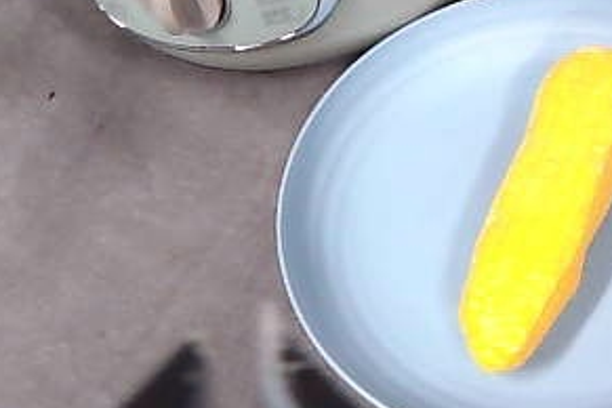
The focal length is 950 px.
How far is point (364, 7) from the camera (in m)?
0.402
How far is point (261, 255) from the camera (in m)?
0.415
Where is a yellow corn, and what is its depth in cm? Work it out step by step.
Position in the image: (589, 120)
Opposite edges: (501, 187), (596, 229)
Apparent size = √((596 − 501)² + (229 − 187)²) = 104 px
Real size ≈ 3.6 cm
Distance = focal length × real size ÷ apparent size = 950 × 3.6 ÷ 104 = 32.9 cm
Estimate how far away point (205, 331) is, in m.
0.405
